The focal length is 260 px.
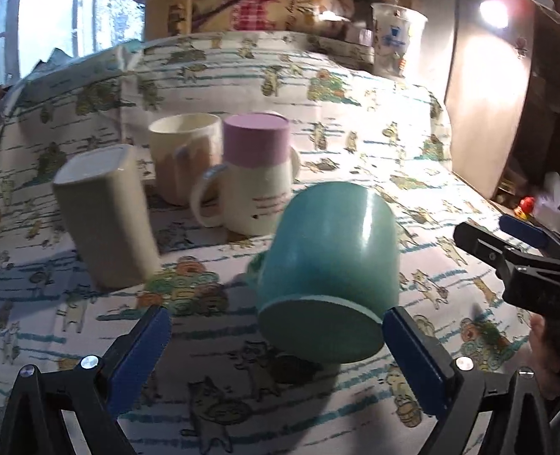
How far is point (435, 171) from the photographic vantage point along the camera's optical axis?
0.476m

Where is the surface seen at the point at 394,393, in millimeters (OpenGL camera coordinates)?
(80, -114, -140)

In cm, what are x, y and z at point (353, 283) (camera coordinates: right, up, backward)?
(3.3, -2.5, -11.3)

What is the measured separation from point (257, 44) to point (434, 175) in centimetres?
45.7

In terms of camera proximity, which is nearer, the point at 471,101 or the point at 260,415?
the point at 260,415

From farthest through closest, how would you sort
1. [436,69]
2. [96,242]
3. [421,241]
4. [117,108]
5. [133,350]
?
[436,69] > [117,108] > [421,241] > [96,242] > [133,350]

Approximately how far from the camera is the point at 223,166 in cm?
22.5

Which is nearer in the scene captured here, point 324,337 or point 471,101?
point 324,337

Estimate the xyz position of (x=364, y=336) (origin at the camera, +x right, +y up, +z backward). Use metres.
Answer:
(0.044, -0.056, -0.121)

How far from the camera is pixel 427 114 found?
18.86 inches

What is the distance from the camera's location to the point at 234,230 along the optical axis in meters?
0.257

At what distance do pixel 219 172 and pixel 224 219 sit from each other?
0.052 m

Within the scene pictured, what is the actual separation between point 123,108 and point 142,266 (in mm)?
292

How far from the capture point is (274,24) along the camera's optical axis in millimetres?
453

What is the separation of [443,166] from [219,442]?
620 millimetres

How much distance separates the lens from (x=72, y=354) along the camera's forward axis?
5.18 inches

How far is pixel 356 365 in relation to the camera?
6.22 inches

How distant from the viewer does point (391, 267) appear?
13.0 cm

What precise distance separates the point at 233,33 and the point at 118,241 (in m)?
0.495

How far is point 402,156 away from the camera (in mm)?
484

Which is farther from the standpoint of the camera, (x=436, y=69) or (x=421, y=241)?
(x=436, y=69)

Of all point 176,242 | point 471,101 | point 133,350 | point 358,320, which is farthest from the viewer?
point 471,101

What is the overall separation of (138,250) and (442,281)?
280mm
